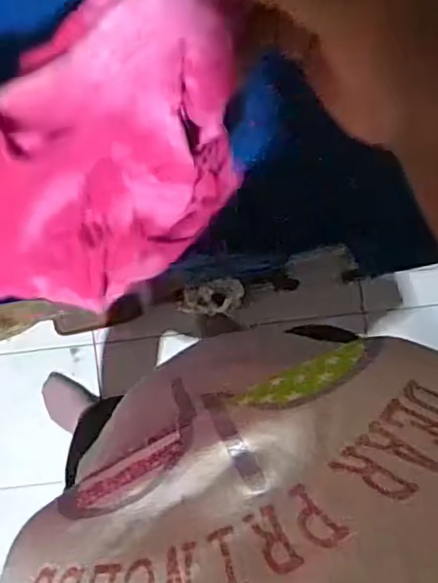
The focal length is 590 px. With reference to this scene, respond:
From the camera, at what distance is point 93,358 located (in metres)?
1.288

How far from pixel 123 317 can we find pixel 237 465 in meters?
0.964

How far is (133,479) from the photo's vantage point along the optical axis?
25.7cm

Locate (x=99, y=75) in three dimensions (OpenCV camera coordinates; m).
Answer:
(-0.041, -0.073, 0.205)

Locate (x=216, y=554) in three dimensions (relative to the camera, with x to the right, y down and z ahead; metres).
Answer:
(-0.001, 0.099, 0.217)

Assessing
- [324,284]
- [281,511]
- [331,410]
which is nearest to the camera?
[281,511]

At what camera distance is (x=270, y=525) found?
221 mm

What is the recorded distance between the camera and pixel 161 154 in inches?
9.71

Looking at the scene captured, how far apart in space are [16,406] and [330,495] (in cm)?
118.1

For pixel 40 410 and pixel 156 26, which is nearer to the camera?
pixel 156 26

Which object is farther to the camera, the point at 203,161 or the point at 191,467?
the point at 203,161

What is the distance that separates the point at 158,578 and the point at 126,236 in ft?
0.490

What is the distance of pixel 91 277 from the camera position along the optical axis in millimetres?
276

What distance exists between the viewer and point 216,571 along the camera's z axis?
0.695 ft

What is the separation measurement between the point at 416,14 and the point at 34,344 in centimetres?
94.3

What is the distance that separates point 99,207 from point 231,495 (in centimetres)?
13.7

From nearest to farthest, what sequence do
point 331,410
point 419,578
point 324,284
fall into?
point 419,578, point 331,410, point 324,284

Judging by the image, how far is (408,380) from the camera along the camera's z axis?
0.251 metres

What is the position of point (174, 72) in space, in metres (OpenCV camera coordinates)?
(-0.017, -0.079, 0.222)

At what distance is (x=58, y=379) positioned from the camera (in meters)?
1.288

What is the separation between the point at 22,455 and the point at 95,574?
1.157 m

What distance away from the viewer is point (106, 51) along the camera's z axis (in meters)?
0.201

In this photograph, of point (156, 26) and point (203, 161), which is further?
point (203, 161)
